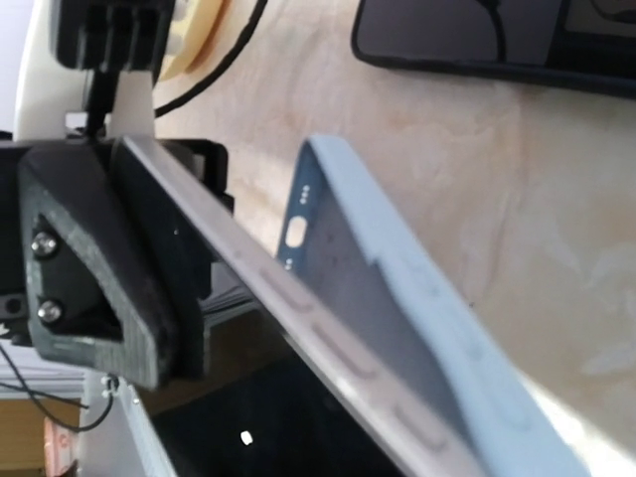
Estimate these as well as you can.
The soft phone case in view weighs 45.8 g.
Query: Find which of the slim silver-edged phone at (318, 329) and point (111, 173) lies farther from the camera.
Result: point (111, 173)
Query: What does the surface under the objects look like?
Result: A beige, marble-patterned surface.
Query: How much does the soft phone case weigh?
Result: 45.8 g
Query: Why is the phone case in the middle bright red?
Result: It's light blue, not red.
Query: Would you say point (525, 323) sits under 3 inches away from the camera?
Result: no
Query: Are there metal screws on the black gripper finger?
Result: Yes, there are.
